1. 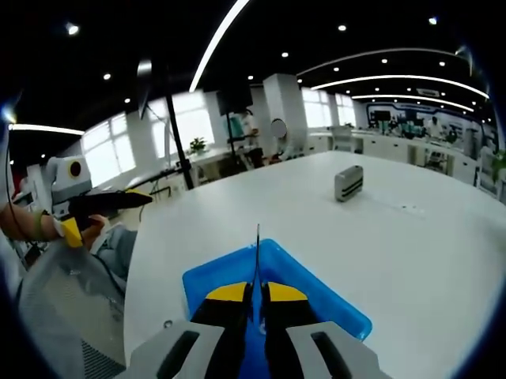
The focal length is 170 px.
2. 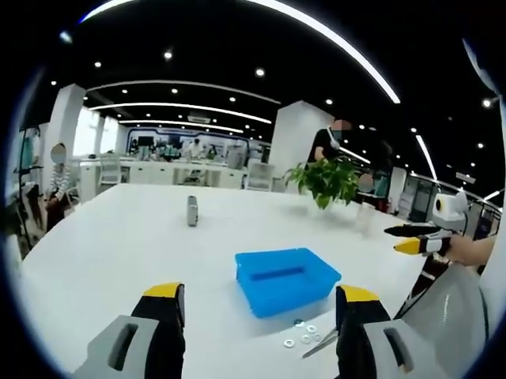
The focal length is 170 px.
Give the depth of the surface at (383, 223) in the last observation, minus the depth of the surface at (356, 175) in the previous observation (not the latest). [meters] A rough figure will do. 0.6 meters
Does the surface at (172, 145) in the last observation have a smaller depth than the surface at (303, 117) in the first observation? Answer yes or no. no
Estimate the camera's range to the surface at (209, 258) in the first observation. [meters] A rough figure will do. 0.3 meters
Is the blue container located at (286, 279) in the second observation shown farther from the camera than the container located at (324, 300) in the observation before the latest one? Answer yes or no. yes
